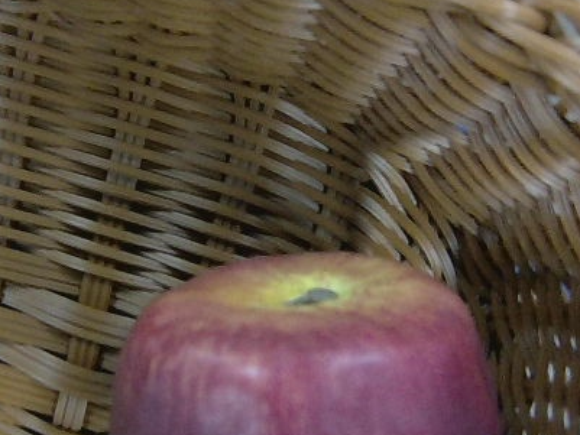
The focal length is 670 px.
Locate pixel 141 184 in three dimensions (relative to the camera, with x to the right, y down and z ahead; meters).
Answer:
(-0.042, -0.009, 0.187)

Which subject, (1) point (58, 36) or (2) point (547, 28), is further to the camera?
(1) point (58, 36)

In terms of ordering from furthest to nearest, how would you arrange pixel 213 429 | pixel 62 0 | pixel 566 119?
pixel 62 0 > pixel 566 119 > pixel 213 429

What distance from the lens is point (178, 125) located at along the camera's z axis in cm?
18.6

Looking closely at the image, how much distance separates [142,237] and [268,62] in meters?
0.059

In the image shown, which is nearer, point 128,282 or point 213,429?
point 213,429

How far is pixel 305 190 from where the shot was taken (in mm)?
188

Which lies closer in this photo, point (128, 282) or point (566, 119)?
point (566, 119)

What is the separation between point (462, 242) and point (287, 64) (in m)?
0.070

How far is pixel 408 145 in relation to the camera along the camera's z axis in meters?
0.181

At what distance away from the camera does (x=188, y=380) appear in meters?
0.118

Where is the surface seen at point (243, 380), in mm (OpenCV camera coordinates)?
(-8, 28, 115)

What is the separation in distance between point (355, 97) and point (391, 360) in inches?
3.11

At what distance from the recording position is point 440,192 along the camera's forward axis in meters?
0.185

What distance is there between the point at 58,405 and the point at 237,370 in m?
0.097

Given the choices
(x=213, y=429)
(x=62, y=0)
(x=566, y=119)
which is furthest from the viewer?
(x=62, y=0)

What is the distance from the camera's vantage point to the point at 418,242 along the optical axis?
19.2 centimetres

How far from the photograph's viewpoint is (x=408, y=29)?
0.479 ft

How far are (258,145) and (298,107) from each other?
15 mm

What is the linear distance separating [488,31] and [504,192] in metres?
0.050

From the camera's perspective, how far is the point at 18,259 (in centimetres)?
18.6

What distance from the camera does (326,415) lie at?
4.44 inches

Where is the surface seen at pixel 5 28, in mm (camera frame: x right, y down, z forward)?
(-78, -52, 180)
